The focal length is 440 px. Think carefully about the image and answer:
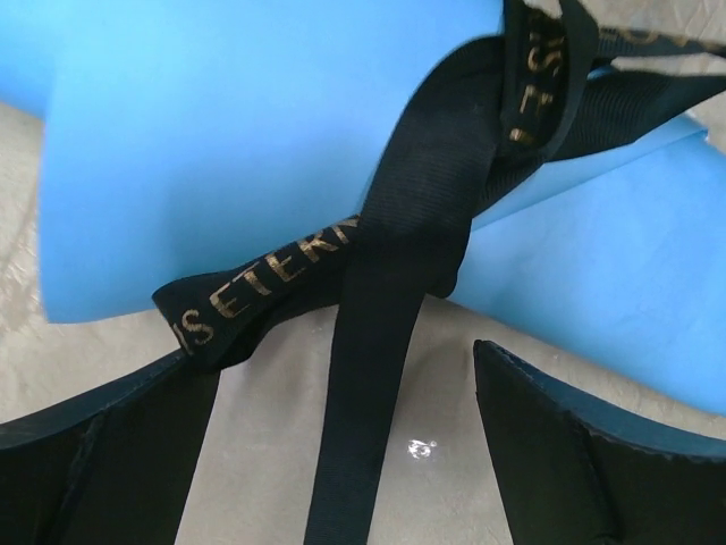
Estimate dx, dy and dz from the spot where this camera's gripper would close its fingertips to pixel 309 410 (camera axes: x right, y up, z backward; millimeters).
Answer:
(-15, -26, -18)

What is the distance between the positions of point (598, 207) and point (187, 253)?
0.11 m

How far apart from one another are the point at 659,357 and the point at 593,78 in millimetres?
83

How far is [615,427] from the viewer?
7.6cm

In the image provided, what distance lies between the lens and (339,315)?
0.377 ft

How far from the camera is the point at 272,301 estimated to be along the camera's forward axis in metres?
0.11

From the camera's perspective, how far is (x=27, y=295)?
0.17 metres

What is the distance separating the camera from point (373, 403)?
133mm

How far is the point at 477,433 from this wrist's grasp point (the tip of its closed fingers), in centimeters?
6.0

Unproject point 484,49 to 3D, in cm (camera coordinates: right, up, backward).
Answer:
(2.7, 5.3, -10.3)

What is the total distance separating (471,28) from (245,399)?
0.14 m

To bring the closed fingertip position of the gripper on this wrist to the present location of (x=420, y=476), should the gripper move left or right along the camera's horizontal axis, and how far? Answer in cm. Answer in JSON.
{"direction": "right", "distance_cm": 2.7}

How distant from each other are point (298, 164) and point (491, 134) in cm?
4.5

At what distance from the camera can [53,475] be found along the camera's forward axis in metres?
0.07

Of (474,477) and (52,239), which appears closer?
(52,239)

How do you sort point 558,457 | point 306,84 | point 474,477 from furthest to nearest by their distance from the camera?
point 474,477, point 306,84, point 558,457

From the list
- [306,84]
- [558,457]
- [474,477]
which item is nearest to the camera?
[558,457]

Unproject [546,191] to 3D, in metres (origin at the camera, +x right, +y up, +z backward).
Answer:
(0.046, 0.022, -0.116)

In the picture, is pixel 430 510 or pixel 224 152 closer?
pixel 224 152

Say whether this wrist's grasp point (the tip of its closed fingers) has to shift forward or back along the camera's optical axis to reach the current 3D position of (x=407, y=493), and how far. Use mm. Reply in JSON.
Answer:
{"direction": "forward", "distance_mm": 20}

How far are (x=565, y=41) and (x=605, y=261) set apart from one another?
58mm

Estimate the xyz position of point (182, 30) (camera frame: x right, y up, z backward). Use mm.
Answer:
(-44, 57, -102)

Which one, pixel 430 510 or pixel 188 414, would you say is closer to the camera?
pixel 188 414

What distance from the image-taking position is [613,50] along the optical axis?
10.6 cm

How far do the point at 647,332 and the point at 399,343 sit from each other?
0.07 metres

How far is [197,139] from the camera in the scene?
101 millimetres

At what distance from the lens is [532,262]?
0.12 metres
